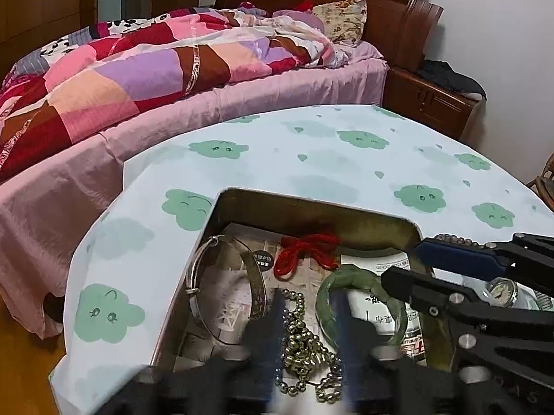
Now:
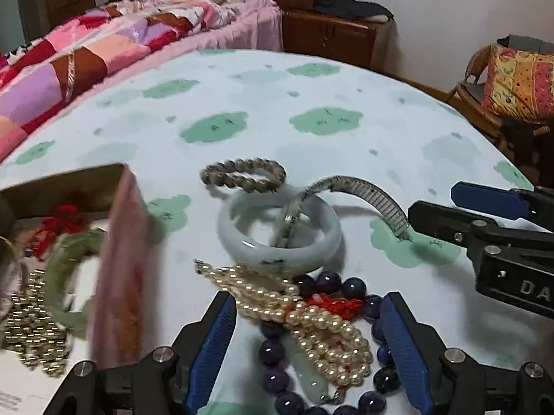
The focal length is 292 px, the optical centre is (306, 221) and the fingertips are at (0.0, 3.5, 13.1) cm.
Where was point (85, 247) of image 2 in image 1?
[351, 281]
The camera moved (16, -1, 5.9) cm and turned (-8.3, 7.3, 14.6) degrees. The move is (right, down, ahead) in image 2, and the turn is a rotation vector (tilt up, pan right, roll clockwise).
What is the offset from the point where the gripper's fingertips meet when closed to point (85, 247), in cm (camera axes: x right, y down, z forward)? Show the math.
Same point in image 1: (351, 281)
Lens distortion: too large to triangulate
Estimated depth ~ 15.4 cm
Right of the camera ~ -14.9 cm
Down from the camera ~ 1.7 cm
Offset = (right, down, depth) - fingertips = (-14.9, 1.7, 15.4) - (0.0, 3.5, 13.1) = (-14.9, -1.8, 2.3) cm
Between the fingers? no
